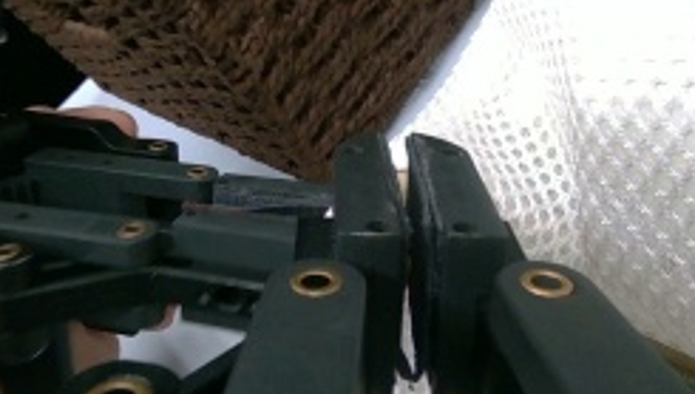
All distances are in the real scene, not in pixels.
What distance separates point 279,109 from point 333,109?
2.3 cm

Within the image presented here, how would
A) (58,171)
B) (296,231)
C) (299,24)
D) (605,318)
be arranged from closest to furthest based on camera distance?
1. (605,318)
2. (296,231)
3. (58,171)
4. (299,24)

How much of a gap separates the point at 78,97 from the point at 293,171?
25.8cm

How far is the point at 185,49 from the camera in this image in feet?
0.67

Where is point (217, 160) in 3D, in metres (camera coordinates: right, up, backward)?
(-0.062, 0.018, -0.290)

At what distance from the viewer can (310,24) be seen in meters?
0.20

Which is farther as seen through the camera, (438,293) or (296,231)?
(296,231)

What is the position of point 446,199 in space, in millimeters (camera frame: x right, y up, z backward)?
(14, 0, -84)

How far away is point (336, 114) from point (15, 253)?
0.416 feet

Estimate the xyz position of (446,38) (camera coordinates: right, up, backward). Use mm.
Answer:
(39, 63, -242)

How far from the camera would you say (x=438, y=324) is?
0.08 m

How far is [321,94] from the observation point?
21.3 cm

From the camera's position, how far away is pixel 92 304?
0.12 meters

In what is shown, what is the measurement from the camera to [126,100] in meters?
0.38

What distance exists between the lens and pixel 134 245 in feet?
0.38

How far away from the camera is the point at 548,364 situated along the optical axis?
0.06m

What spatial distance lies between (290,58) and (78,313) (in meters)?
0.11

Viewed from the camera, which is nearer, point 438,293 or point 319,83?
point 438,293

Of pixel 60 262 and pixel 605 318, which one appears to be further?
pixel 60 262

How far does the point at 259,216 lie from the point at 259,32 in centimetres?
10.0

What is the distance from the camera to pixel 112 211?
5.65 inches

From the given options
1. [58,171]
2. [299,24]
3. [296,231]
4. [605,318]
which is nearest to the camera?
[605,318]

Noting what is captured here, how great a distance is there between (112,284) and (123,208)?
0.03m
